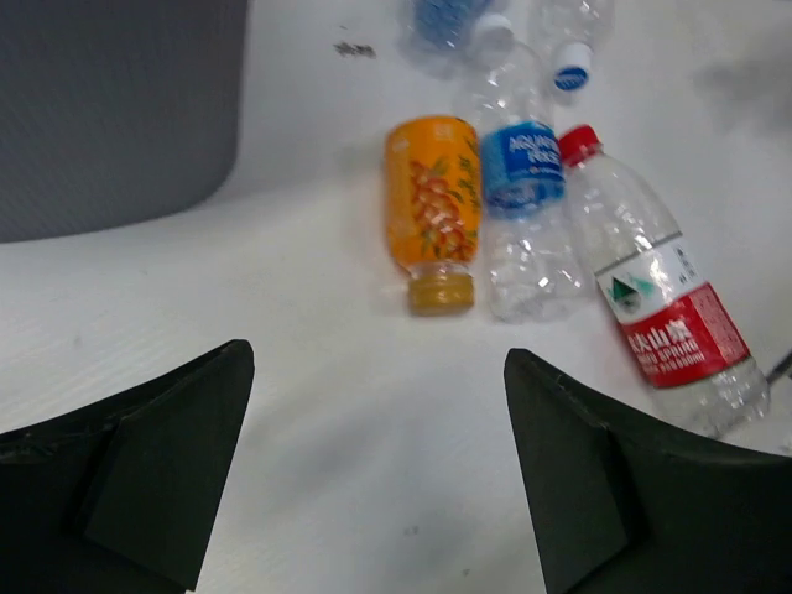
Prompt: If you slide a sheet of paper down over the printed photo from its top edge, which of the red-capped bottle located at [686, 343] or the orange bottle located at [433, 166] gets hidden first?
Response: the orange bottle

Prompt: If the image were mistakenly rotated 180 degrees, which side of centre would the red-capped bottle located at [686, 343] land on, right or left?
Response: left

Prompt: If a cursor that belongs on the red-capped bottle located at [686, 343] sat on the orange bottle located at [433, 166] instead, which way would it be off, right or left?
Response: left

